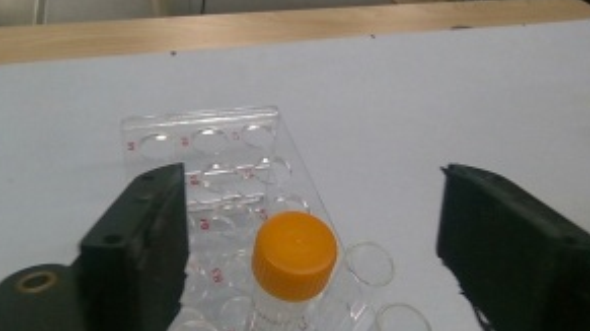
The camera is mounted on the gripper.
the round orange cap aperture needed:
1.9 cm
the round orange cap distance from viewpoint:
10.7 cm
